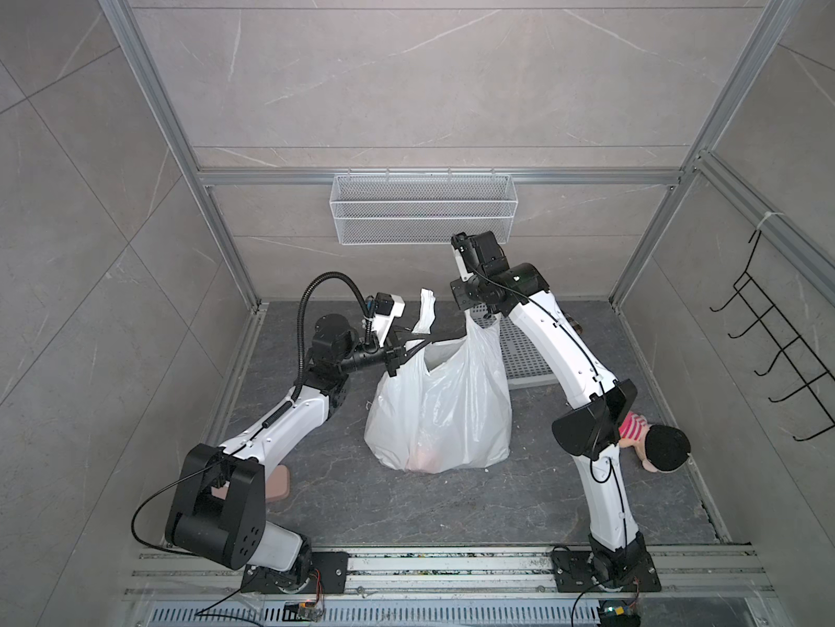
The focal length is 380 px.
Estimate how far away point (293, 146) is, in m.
0.892
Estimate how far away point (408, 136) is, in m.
0.872
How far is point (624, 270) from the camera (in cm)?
118.4
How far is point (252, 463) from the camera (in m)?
0.454
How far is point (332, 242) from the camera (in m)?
0.964
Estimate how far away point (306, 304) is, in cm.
57.7
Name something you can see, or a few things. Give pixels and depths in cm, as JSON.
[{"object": "white plastic bag", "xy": [444, 406], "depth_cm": 82.0}, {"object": "aluminium mounting rail", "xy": [156, 574], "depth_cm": 76.4}]
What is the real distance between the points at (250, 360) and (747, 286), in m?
1.211
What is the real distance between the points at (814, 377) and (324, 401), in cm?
81.6
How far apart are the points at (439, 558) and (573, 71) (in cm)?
103.6
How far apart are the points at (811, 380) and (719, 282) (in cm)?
30.3
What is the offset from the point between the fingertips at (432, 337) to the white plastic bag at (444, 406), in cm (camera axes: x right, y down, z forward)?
2.9, 14.8, 8.0
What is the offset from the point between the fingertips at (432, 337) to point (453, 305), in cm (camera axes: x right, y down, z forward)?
4.4, -6.5, 5.0
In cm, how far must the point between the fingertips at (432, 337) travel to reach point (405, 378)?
9.9
